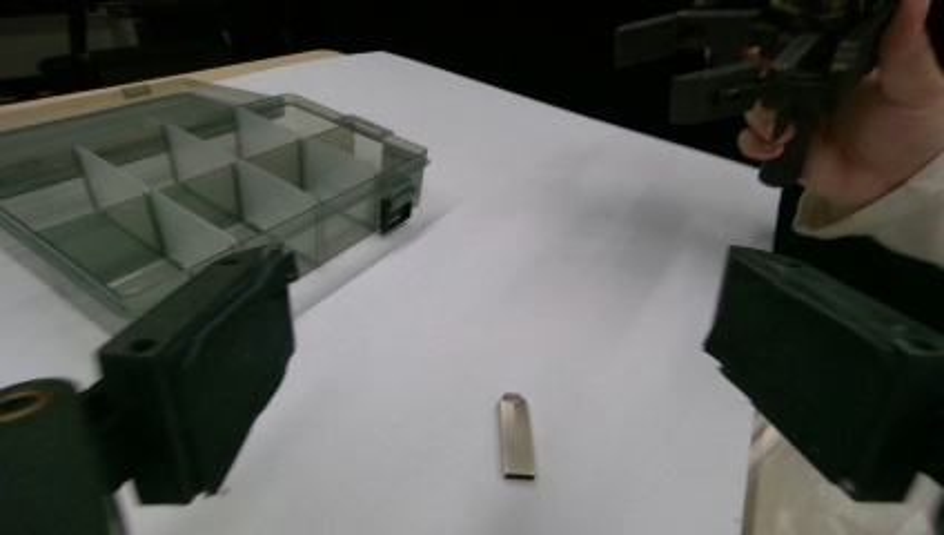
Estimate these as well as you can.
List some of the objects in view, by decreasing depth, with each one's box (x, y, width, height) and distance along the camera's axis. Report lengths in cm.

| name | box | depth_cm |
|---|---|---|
| clear plastic compartment box | [0, 87, 427, 230] | 22.6 |
| silver USB flash drive | [499, 392, 38, 87] | 19.6 |

